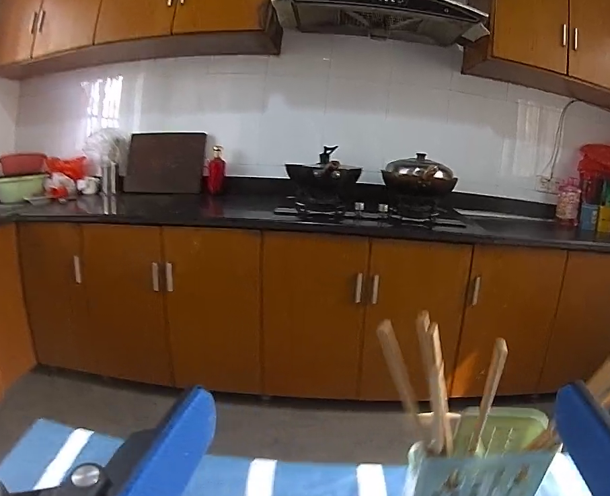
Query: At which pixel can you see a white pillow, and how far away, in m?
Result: not in this picture
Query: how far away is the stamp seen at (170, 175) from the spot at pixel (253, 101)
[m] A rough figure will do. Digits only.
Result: not visible
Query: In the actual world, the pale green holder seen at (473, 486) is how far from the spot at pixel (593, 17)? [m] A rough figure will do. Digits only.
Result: 2.0
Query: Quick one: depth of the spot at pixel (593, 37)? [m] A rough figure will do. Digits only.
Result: 1.4
